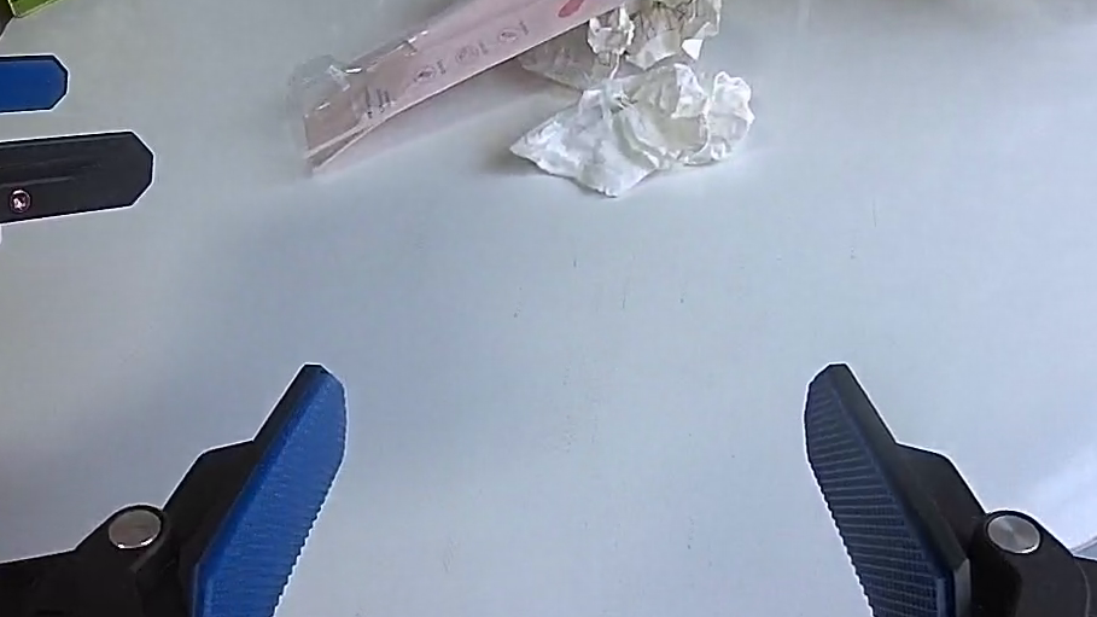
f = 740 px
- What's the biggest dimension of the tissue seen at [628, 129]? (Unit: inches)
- Around 4.1 in.
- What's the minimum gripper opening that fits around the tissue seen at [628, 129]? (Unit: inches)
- Around 1.8 in.
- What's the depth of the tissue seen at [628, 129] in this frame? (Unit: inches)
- Around 13.1 in.
